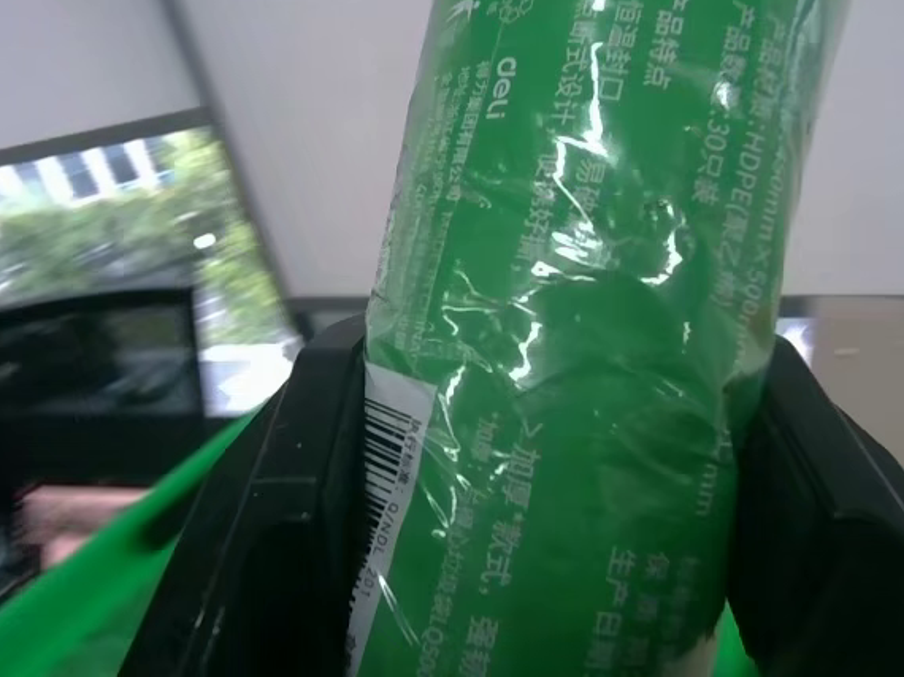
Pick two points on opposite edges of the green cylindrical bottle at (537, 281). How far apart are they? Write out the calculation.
Actual span ≈ 4.3 cm
Endpoints: (382, 250), (772, 330)
Apparent span = √((772 - 382)² + (330 - 250)²) = 398 px
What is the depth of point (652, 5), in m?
0.06
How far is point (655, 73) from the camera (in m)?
0.06
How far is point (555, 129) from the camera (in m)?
0.06
